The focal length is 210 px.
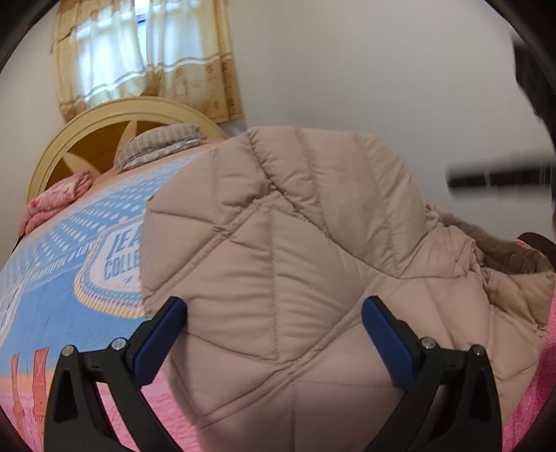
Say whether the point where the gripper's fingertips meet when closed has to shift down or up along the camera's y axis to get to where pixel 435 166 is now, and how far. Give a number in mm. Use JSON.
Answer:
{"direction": "up", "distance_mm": 422}

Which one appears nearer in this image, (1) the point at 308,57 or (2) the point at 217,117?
(1) the point at 308,57

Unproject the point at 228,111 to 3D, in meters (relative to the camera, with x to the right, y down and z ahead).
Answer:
(-0.368, -1.056, 1.553)

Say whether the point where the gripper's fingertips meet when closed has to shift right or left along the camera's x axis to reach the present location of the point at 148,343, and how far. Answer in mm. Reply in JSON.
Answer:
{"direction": "left", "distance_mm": 50}

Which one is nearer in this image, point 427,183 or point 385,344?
point 385,344

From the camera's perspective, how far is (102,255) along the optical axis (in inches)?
15.64

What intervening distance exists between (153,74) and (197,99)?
45.2 centimetres

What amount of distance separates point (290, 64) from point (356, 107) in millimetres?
713

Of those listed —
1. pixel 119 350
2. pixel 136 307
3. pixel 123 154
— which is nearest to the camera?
pixel 119 350

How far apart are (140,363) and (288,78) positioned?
1.937 meters

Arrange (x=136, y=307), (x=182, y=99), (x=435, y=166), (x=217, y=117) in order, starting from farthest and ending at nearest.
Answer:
(x=217, y=117)
(x=182, y=99)
(x=435, y=166)
(x=136, y=307)

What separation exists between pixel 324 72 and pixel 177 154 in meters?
1.138

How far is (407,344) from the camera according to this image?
64 millimetres

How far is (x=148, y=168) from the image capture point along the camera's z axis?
3.288ft

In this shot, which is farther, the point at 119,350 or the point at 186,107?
the point at 186,107

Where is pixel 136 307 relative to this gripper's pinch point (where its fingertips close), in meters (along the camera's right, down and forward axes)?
(-0.214, 0.077, 0.142)

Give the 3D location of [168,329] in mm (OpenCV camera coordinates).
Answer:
(-48, 43, 83)

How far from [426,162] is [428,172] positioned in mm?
55

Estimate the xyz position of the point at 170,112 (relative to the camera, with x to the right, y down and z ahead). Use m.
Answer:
(-0.780, -0.953, 1.295)

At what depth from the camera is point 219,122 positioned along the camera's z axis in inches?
61.65

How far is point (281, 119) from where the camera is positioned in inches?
70.23

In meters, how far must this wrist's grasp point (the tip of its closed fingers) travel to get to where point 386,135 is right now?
1.323

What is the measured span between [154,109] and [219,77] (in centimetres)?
58.3

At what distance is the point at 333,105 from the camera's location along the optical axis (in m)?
1.256

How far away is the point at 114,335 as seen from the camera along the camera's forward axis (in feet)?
0.760

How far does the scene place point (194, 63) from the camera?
3.917 ft

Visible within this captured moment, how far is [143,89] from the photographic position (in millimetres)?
1102
